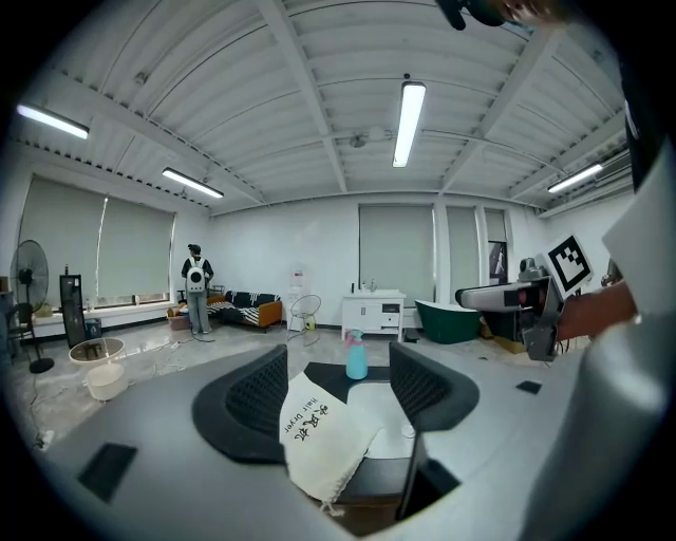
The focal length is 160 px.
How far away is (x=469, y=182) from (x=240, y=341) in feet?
16.368

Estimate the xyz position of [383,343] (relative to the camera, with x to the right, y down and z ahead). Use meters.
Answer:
(0.714, 1.171, 2.317)

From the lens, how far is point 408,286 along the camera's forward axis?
292.2cm

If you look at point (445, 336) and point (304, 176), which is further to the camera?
point (304, 176)

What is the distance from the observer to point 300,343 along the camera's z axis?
2.329m

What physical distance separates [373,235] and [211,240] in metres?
4.219

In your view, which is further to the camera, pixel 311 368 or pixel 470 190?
pixel 470 190

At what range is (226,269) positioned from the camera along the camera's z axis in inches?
138.24

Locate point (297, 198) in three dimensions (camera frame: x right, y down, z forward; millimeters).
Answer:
(-838, -1460, 3024)

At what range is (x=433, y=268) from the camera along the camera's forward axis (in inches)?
112.60

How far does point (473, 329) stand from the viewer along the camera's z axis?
2056 mm

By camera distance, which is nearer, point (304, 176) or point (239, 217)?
point (304, 176)

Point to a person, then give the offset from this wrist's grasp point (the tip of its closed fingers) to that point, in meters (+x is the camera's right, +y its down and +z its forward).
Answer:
[195,288], offset (-2.359, 0.267, 1.986)

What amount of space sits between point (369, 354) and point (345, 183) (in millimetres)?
2823

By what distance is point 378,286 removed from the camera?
3014 millimetres

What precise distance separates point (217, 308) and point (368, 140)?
3877 millimetres

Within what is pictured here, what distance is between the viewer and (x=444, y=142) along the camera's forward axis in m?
1.566

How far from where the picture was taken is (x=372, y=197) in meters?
3.009
